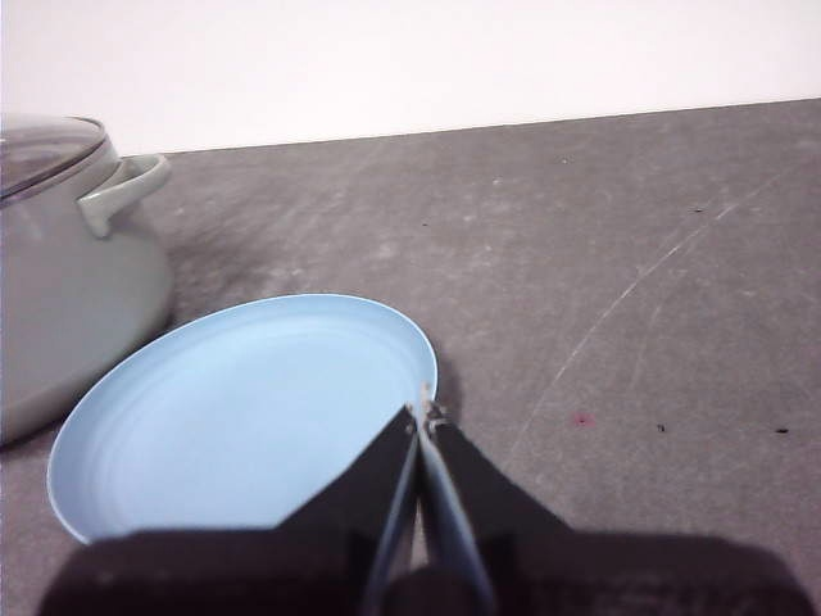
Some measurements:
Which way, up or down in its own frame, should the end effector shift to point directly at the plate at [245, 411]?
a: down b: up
a: down

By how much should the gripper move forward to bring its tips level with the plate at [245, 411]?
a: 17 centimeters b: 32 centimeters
a: 17 centimeters

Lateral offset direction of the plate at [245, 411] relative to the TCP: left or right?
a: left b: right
a: left

